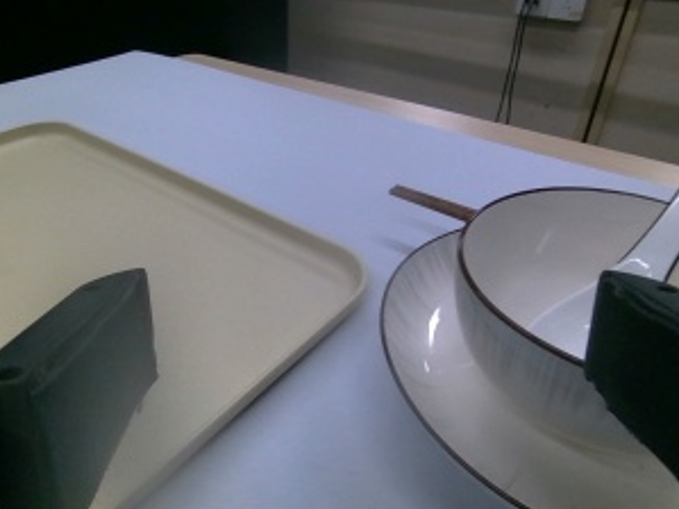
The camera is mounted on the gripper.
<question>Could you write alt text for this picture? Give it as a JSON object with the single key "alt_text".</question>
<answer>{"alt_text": "A beige tray beside a dark-rimmed white bowl with a white spoon in it, resting on a matching plate on a pale table, seen between two dark gripper fingers."}</answer>
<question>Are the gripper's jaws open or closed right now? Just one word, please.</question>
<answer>Open</answer>
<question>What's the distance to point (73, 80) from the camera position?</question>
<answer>~594 mm</answer>
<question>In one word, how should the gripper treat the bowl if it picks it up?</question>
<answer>Gently</answer>
